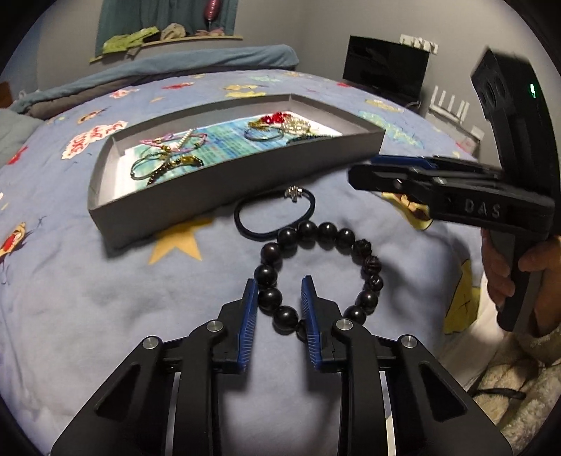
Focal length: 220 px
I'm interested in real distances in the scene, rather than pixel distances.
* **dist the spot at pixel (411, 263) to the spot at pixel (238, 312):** 14.1 centimeters
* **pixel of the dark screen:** (386, 67)
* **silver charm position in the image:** (293, 193)
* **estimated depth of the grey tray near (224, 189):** 14.4 centimeters
